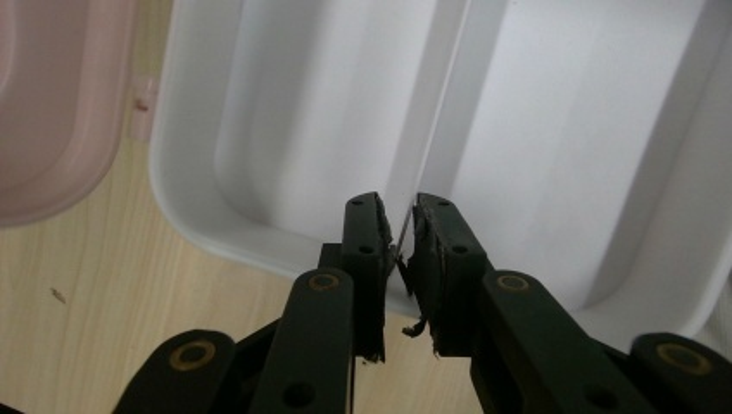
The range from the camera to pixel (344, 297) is 6.7 cm.
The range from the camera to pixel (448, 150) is 12.7 cm.
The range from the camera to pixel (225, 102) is 13.4 cm.
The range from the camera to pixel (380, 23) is 12.3 cm.
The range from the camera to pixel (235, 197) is 13.6 cm.
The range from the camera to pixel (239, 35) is 13.0 cm.
